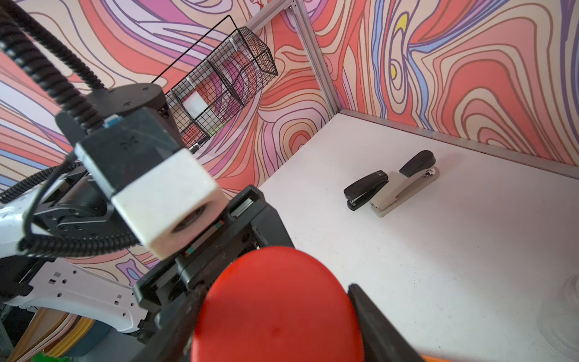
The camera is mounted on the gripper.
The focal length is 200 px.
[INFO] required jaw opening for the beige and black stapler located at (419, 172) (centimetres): 6.2
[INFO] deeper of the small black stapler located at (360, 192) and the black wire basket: black wire basket
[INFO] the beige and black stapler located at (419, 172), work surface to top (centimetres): 6.0
